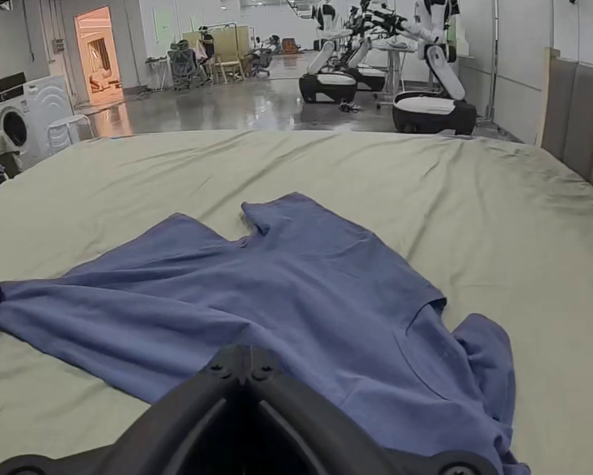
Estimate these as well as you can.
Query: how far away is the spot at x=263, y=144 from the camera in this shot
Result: About 92.3 cm
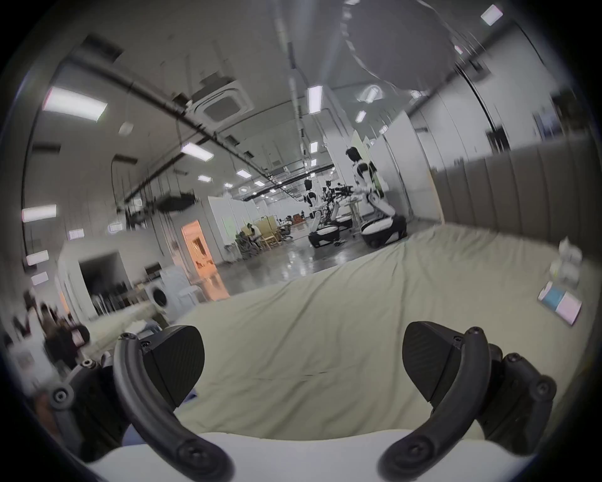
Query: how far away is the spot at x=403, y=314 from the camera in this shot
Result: About 42.5 cm
